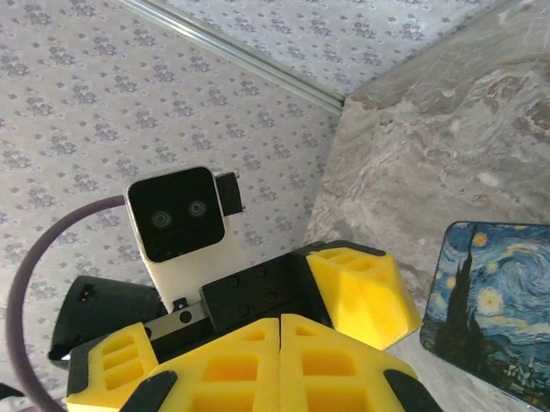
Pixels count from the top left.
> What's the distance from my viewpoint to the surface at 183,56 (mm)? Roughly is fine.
777
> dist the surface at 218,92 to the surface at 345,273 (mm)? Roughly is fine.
751
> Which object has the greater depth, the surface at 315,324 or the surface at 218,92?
surface at 218,92
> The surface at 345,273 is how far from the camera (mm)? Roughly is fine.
140
